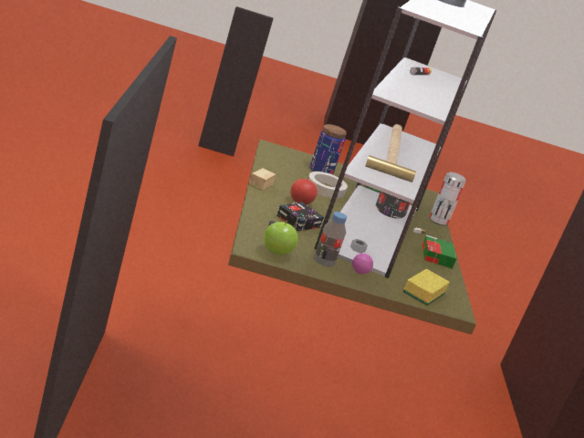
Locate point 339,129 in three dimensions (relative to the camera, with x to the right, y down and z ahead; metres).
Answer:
(0.128, -0.240, 2.331)

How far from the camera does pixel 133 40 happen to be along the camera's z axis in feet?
18.871

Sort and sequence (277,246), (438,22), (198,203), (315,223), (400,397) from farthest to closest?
(198,203) → (400,397) → (315,223) → (277,246) → (438,22)

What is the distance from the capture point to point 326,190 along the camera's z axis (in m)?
2.215

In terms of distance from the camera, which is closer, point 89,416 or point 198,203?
point 89,416

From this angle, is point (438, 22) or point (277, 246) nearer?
point (438, 22)

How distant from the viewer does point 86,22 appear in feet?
19.050

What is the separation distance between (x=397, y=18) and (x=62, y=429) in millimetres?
1392

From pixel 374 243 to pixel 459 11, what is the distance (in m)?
0.553

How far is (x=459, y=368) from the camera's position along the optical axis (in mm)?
3212

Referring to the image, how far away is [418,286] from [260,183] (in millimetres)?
503

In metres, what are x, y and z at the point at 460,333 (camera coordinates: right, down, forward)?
(0.667, 0.453, 3.454)

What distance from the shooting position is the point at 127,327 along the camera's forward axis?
2.824m

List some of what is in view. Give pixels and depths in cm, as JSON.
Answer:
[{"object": "box", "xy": [300, 216], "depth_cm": 199.4}, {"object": "jar", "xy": [328, 149], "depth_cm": 230.8}]

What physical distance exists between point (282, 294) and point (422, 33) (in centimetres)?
223.5

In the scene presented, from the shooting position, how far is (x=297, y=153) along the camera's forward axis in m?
2.445

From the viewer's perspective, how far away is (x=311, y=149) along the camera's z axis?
4878 mm

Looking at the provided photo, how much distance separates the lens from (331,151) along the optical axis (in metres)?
2.310
